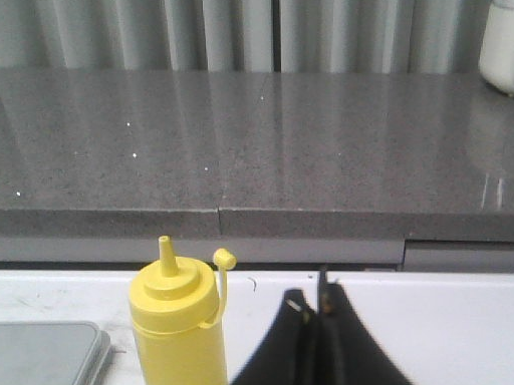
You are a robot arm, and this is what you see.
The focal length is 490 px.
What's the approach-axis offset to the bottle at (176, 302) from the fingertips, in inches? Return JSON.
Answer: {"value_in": 7.5}
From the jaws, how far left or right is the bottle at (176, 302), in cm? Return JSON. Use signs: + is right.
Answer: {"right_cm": -9.3}
